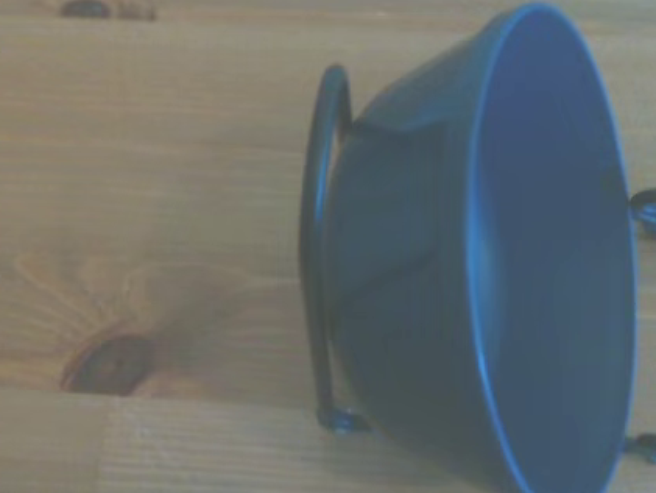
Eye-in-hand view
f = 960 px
Between the point at x=120, y=239 and the point at x=447, y=375, which is at greater depth? Use a full sentence.
Between the point at x=120, y=239 and the point at x=447, y=375, the one lying at greater depth is the point at x=120, y=239.

Which of the point at x=321, y=56 or the point at x=600, y=354 is the shorter distance from the camera? Use a full sentence.
Of the point at x=321, y=56 and the point at x=600, y=354, nearest the camera position is the point at x=600, y=354.

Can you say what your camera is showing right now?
A dark, bluish bowl-shaped container lies on its side on a wooden surface with visible knots, with a dark curved bar by its base.

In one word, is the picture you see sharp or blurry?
Blurry

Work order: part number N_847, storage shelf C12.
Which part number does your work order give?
Part number N_847

Please report the distance between the lens and the bowl at pixel x=488, y=264. Use mm. Use a full sentence.
In this image, the depth of the bowl at pixel x=488, y=264 is roughly 318 mm.

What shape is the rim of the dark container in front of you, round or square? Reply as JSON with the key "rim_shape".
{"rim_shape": "round"}

